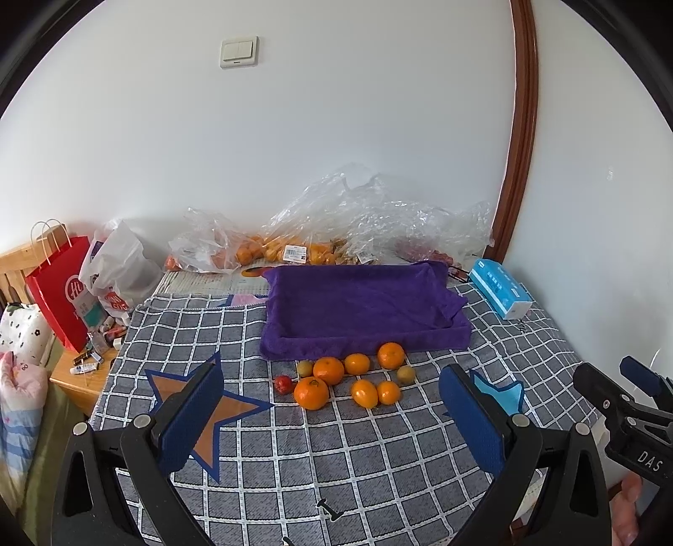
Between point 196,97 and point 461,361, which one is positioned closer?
point 461,361

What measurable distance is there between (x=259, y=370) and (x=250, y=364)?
16 mm

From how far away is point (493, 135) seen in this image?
54.7cm

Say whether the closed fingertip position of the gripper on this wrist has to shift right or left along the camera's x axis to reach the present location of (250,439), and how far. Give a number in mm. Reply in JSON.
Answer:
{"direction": "left", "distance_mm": 95}

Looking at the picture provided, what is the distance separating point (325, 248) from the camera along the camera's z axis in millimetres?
591

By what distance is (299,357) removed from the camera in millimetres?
368

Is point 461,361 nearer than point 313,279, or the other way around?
point 461,361

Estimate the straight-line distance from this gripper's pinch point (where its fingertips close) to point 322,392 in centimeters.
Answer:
18.9

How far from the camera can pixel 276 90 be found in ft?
1.474

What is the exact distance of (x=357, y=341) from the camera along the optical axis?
36.9cm

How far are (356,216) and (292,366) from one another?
14.96 inches

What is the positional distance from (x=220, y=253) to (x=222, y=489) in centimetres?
43.3

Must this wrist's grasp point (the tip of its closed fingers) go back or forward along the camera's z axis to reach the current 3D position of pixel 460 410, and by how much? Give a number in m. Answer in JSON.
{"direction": "back", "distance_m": 0.044}

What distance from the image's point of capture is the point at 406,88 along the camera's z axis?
0.473m

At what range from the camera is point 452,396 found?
96 mm

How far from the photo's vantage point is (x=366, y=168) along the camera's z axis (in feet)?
1.934

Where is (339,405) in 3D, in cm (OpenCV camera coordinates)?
(0.9, 14.8, 31.3)

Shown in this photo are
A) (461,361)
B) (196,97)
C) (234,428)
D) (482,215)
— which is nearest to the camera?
(234,428)

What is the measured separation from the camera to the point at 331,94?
472 millimetres

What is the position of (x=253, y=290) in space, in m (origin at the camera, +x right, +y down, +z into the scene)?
(-0.157, -0.004, 0.502)

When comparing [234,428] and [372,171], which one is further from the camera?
[372,171]

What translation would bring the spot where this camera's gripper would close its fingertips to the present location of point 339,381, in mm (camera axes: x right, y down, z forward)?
(10, 87, 205)

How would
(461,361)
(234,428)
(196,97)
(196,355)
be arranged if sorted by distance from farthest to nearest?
(196,97) → (461,361) → (196,355) → (234,428)

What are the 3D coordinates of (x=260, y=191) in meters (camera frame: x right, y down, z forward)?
(-0.178, -0.249, 0.586)

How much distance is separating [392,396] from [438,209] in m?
0.365

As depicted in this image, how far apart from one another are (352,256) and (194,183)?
1.440ft

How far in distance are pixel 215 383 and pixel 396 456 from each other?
25.0 cm
